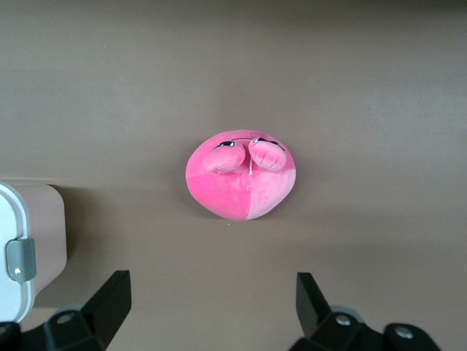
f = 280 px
### how much do we shift the wrist sideways to center the fingers on the lid at pixel (17,243)
(Unit: meters) Round it.
left by 0.31 meters

### Determine the axial distance between the fingertips and the lid at pixel (17,243). (Unit: meters) Round it.
0.25 meters

